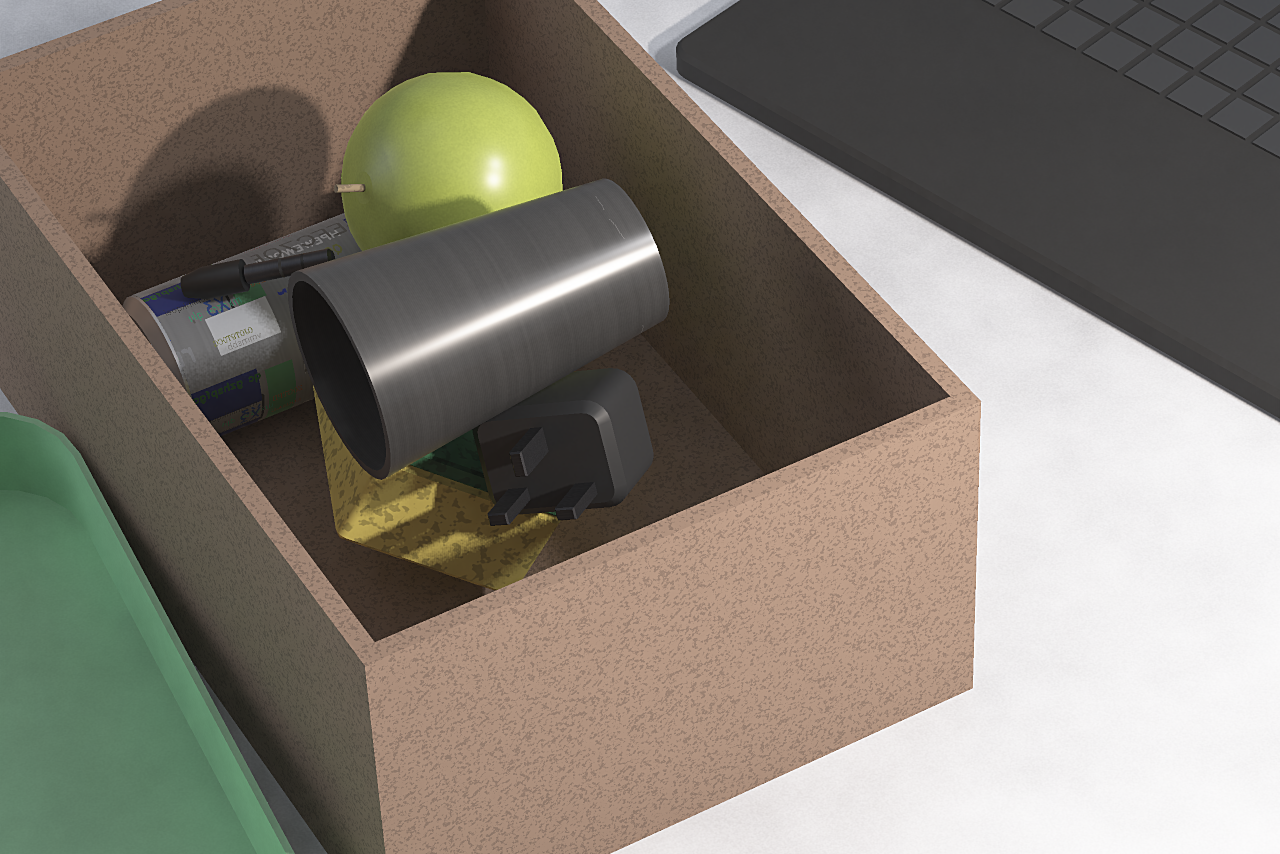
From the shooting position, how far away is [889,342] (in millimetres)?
1262

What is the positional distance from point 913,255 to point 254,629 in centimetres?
31.8

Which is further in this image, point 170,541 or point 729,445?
point 729,445

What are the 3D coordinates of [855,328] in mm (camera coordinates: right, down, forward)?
(64, -29, 1280)

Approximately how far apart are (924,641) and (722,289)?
0.142m

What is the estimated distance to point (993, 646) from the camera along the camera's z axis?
4.365 feet

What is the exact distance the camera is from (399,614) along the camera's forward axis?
4.413ft

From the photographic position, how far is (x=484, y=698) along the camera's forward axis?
1201 millimetres

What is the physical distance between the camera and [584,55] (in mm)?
1390

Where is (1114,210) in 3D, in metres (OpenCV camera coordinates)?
(0.162, -0.074, 1.462)

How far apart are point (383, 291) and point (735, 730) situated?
0.549ft

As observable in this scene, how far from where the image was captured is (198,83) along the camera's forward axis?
1.408m

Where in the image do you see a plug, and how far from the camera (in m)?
(566, 447), 1.276 m

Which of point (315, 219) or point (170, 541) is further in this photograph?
point (315, 219)

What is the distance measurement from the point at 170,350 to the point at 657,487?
162mm

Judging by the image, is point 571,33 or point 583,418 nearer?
point 583,418

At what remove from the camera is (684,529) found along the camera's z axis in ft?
3.943

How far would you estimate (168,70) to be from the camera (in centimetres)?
139.9
